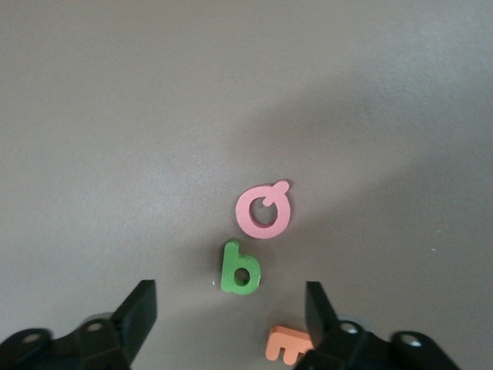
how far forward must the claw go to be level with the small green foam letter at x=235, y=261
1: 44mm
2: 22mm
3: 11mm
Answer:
2
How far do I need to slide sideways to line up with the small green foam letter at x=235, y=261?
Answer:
Right 2mm
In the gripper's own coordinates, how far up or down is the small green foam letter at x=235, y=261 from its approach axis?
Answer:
Up 15mm
